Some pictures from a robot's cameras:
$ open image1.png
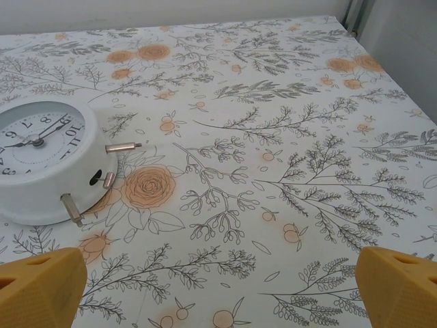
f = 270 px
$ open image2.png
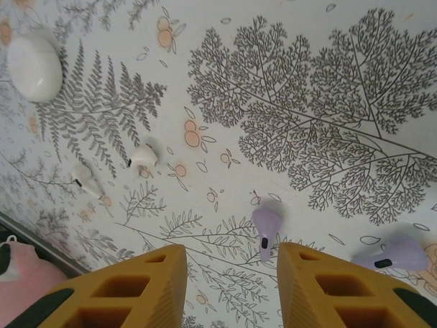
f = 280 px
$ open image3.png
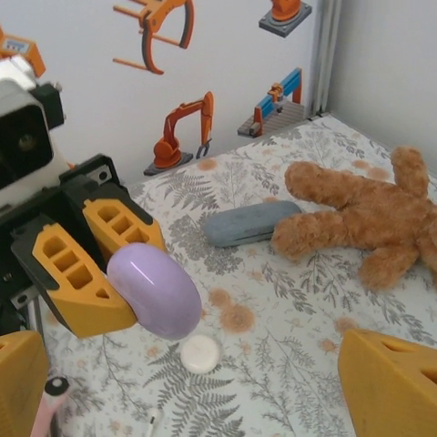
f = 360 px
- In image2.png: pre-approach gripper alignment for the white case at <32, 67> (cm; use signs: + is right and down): [-14.7, -3.8]
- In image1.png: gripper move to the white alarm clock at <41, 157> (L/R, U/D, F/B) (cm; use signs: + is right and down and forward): [-11.3, -0.1, 8.4]
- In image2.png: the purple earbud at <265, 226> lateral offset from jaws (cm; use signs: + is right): 1.7
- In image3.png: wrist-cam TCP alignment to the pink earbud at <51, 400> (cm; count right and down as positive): [-15.6, 28.9]
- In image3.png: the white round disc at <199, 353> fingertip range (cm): 39.2
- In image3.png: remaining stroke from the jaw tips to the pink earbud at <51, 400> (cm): 19.8
